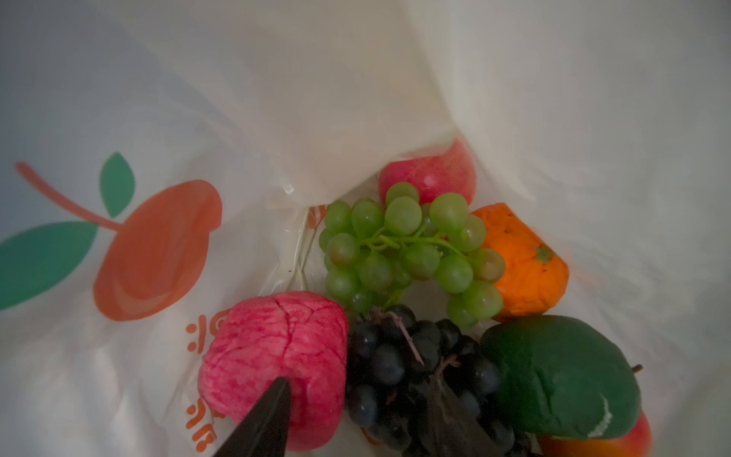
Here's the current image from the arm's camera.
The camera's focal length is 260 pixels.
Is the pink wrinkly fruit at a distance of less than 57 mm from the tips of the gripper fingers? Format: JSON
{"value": true}
